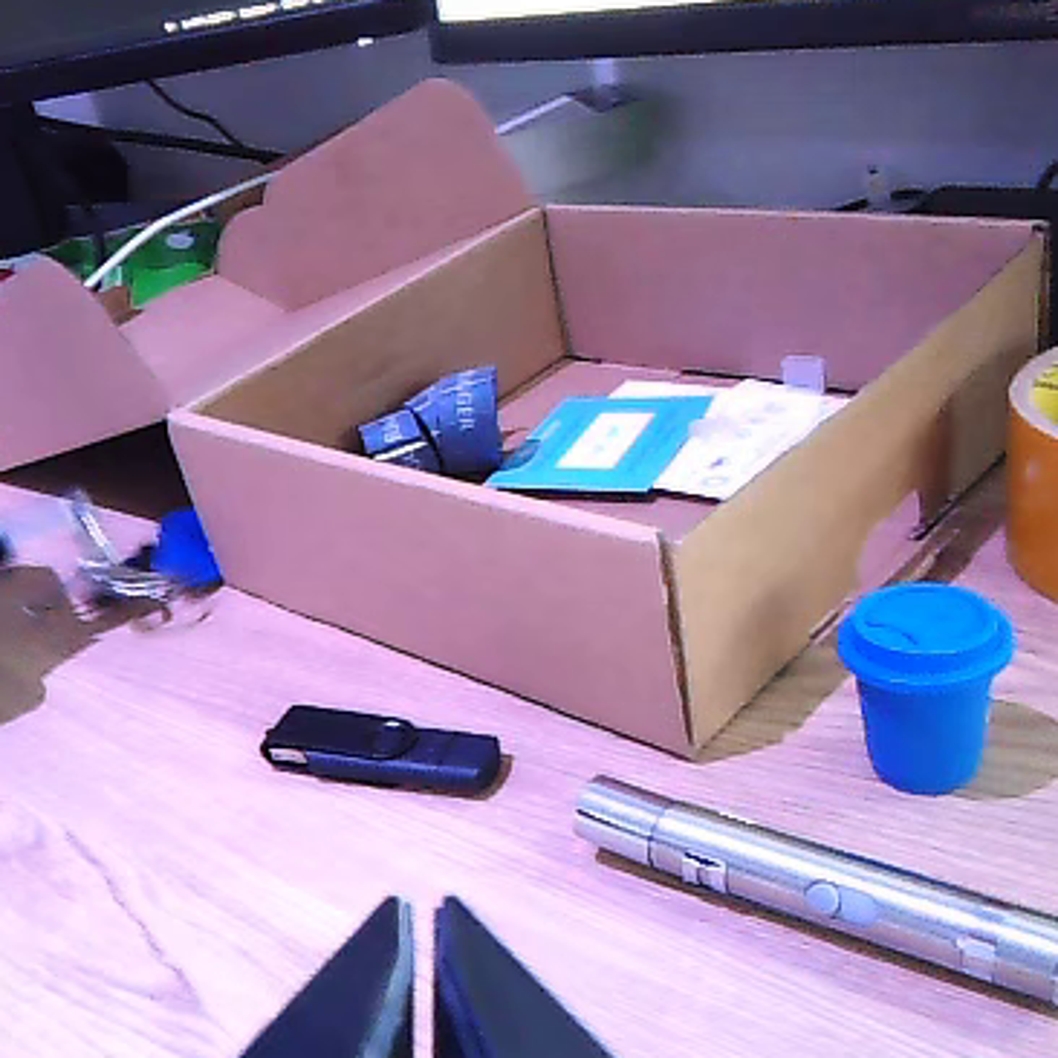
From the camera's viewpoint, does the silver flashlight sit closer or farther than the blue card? closer
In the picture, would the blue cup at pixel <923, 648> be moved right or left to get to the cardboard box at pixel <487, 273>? left
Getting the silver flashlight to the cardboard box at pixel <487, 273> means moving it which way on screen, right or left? left
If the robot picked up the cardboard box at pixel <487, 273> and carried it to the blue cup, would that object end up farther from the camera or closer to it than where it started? closer
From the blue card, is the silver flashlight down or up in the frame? down
